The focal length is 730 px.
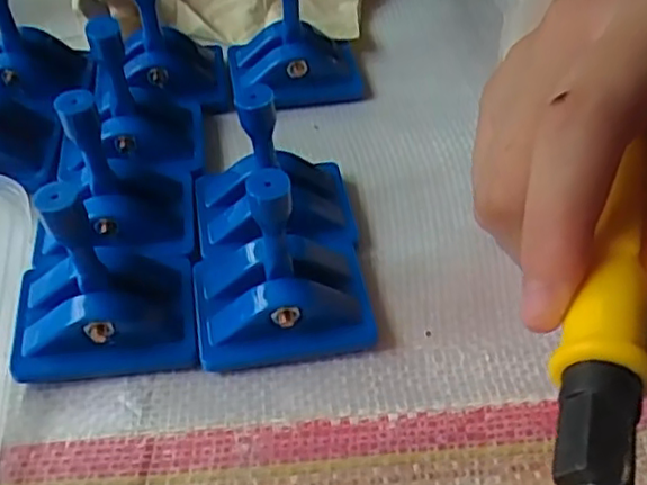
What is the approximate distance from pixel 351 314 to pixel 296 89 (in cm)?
10.0

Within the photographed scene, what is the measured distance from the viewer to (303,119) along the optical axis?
0.821 ft

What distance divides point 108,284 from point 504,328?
101mm

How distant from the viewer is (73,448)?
16.2 cm

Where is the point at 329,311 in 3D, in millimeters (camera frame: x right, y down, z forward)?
(1, 17, 180)

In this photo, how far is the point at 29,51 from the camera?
248 mm

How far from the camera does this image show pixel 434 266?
202 millimetres

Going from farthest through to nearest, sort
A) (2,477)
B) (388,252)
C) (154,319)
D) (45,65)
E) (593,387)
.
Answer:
(45,65)
(388,252)
(154,319)
(2,477)
(593,387)

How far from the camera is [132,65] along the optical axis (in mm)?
244

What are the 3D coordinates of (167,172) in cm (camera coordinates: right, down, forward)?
(-4.7, -2.1, 21.8)

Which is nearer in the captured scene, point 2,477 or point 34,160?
point 2,477

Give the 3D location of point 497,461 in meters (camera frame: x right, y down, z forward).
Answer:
(0.039, 0.049, 0.163)

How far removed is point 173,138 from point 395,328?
0.093 m

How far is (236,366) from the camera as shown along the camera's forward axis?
0.582ft

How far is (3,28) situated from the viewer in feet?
0.786

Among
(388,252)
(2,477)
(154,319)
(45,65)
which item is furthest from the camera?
(45,65)

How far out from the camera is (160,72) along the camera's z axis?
0.243m

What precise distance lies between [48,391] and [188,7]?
166 mm

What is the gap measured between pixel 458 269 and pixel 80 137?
0.105 metres

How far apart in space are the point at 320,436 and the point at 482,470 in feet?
0.121

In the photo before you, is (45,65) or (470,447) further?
(45,65)

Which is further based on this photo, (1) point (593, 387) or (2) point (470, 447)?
(2) point (470, 447)

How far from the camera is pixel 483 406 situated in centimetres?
17.0
